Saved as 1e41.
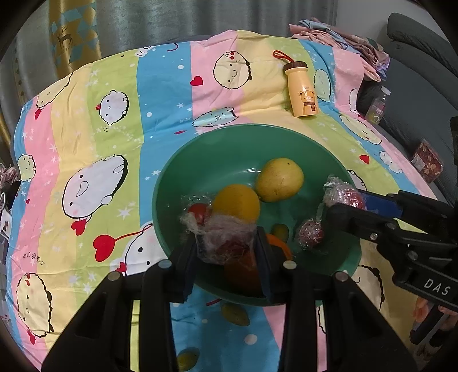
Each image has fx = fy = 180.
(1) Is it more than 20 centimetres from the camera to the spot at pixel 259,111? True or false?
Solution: True
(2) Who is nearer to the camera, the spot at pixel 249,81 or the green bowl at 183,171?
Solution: The green bowl at 183,171
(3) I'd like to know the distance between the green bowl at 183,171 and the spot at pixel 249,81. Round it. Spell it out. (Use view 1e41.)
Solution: Twenty-nine centimetres
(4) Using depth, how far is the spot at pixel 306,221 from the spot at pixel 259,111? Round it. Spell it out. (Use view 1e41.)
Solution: Thirty-two centimetres
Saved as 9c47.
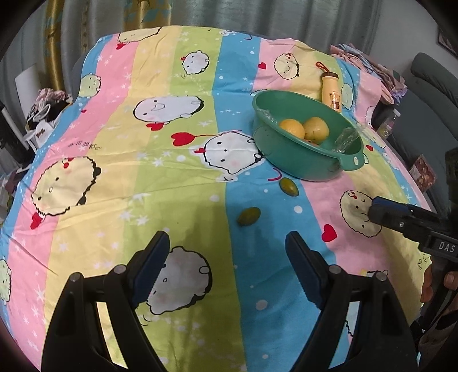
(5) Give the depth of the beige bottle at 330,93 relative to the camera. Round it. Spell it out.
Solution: Forty-four centimetres
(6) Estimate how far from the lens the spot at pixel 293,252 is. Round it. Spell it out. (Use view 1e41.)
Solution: Nineteen centimetres
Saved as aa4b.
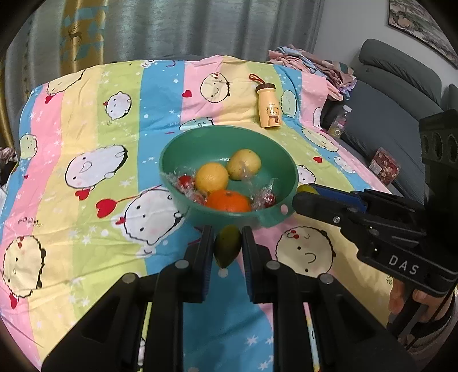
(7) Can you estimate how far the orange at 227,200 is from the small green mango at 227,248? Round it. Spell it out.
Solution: Twelve centimetres
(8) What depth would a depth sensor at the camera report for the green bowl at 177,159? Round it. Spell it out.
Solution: Twenty-eight centimetres
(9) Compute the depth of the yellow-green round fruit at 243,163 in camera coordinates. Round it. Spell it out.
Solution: Thirty centimetres
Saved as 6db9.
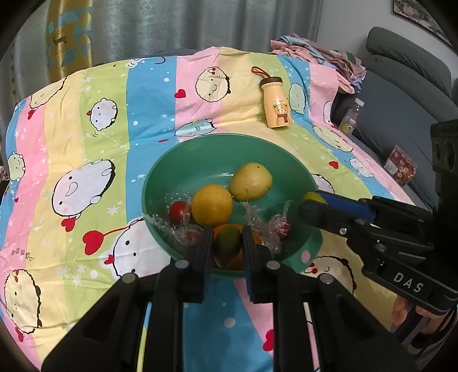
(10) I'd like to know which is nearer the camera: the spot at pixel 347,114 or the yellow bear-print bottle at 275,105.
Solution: The yellow bear-print bottle at 275,105
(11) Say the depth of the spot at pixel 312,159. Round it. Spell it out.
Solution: Thirty-seven centimetres
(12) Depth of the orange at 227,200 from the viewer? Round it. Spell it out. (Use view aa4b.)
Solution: Twenty-two centimetres
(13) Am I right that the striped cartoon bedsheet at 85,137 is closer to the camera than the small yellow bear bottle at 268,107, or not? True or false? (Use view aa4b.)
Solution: True
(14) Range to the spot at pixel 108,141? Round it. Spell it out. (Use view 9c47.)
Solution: Twenty-six centimetres
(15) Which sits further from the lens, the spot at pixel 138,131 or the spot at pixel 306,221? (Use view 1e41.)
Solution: The spot at pixel 138,131
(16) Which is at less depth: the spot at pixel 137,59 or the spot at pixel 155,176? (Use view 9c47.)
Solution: The spot at pixel 155,176
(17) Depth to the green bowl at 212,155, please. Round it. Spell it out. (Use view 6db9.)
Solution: Twenty-seven centimetres
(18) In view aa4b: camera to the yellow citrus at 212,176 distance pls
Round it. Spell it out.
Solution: Twenty-seven centimetres
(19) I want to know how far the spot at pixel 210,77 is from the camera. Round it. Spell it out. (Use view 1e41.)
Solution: Thirty-two centimetres
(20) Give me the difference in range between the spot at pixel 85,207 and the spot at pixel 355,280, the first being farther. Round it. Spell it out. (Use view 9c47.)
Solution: Twelve centimetres
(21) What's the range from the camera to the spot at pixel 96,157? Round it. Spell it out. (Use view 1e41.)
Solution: Thirty-one centimetres
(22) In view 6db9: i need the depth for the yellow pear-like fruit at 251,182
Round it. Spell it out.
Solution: Twenty-four centimetres
